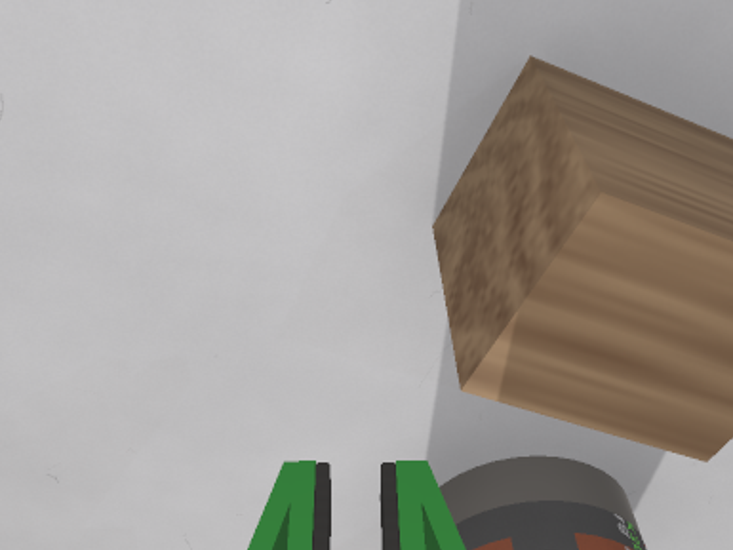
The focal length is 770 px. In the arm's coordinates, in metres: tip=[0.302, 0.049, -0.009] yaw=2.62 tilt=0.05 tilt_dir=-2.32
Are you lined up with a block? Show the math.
Block: at (633, 269)
Going straight down, the gripper lands at: (350, 219)
Gap right in the picture ≈ 0.043 m
Gap up in the picture ≈ 0.024 m, after correcting for the viewing angle (in raw pixels, the point is below the landing spot)
Picture right, in the arm's axes = (cos(yaw), sin(yaw)) = (cos(2.62), sin(2.62)) = (-0.867, 0.498)
Picture up, in the arm's axes = (-sin(yaw), cos(yaw)) = (-0.498, -0.867)
Move = gap right * picture right + gap up * picture up = 0.043 * (-0.867, 0.498) + 0.024 * (-0.498, -0.867) = (-0.049, 0.001) m
Target = tip + move = (0.302, 0.049) + (-0.049, 0.001) = (0.253, 0.050) m
Length of the move = sqrt((-0.049)^2 + 0.001^2) = 0.049 m
Lined up (within 0.02 m)? 0.049 >= 0.02, so no
